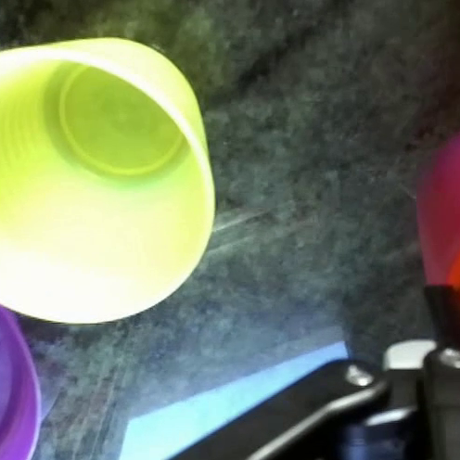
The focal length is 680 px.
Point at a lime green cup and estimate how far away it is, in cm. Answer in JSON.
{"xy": [61, 172], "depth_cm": 25.0}
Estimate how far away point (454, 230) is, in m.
0.186
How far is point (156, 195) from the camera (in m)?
0.254
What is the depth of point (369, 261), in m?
0.292
